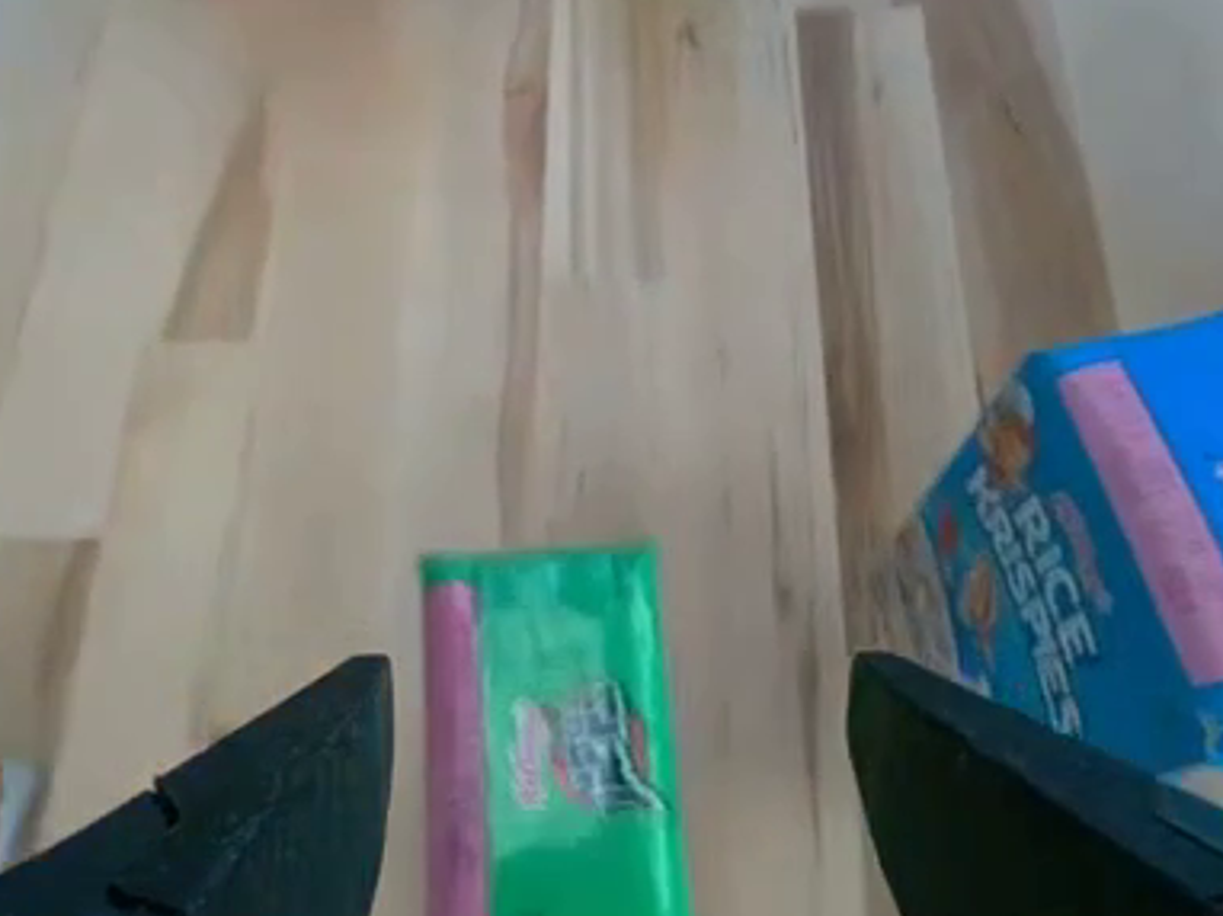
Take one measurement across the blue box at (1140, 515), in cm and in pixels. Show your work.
Physical size ≈ 6.9 cm
Edges: (1102, 342), (1197, 764)
Apparent size = √((1197 - 1102)² + (764 - 342)²) = 433 px
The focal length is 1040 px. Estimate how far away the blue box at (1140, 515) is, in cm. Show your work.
Distance from the camera = focal length × physical size / apparent size = 1040 × 6.9 / 433 = 16.6 cm
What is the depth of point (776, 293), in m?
0.33
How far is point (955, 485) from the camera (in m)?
0.22
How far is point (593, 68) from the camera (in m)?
0.37
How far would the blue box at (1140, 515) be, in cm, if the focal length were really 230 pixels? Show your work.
Distance from the camera = focal length × physical size / apparent size = 230 × 6.9 / 433 = 3.7 cm
